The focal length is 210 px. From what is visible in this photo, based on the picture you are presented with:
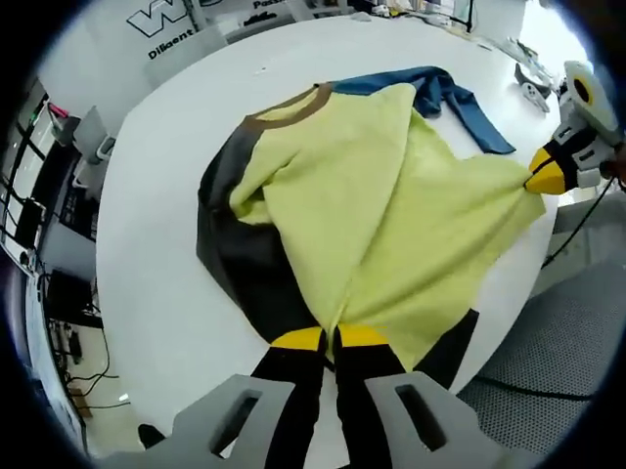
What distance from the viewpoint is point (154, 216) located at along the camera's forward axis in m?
0.215

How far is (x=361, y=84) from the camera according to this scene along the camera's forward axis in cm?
24.8

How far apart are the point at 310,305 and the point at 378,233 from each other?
7.6cm

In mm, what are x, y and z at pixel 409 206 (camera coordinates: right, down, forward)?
(79, -24, 165)

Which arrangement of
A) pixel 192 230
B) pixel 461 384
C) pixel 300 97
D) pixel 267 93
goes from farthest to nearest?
1. pixel 267 93
2. pixel 300 97
3. pixel 192 230
4. pixel 461 384

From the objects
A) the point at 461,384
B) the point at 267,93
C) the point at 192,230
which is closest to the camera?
the point at 461,384

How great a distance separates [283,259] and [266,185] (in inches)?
3.12

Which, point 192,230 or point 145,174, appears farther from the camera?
point 145,174

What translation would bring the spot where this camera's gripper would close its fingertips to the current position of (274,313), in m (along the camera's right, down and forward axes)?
(-0.028, 0.005, 0.012)

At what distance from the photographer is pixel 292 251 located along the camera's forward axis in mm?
144

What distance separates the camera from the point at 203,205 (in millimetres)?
171

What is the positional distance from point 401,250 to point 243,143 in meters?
0.209

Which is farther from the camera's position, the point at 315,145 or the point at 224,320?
the point at 315,145

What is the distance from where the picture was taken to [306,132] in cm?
21.2

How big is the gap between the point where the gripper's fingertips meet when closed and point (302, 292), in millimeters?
16

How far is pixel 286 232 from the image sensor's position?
15.3 centimetres

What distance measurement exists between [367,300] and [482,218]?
0.440 feet

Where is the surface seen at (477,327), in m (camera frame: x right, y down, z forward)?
(0.142, 0.082, 0.128)

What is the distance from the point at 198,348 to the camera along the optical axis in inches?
5.86

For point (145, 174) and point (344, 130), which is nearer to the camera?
point (344, 130)

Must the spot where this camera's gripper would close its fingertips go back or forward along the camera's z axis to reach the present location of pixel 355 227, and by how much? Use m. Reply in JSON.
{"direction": "forward", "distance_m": 0.022}

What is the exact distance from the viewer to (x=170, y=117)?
32.5 centimetres

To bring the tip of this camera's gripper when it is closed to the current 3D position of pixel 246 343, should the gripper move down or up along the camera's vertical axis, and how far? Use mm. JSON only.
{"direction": "down", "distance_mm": 40}

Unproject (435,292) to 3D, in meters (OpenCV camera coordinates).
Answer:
(0.090, 0.044, 0.135)

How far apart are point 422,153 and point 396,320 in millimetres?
173

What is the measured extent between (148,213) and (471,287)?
388 millimetres

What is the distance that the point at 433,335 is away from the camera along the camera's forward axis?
13.0 centimetres
